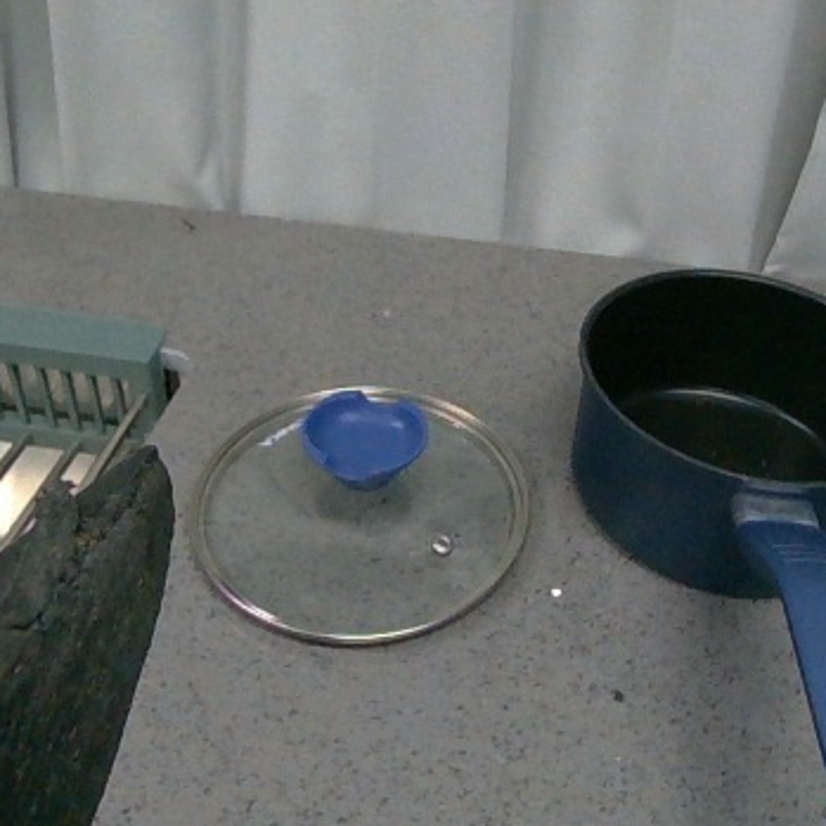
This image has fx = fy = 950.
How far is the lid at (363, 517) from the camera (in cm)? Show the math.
Actual size ~ 16.5 cm
Endpoints: (195, 517), (526, 517)
Apparent size = 526 - 195 = 331 px
Depth = focal length * actual size / apparent size = 950 * 16.5 / 331 = 47.4 cm
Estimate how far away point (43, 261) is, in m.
0.67
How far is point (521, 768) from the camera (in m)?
0.37
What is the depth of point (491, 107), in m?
0.66
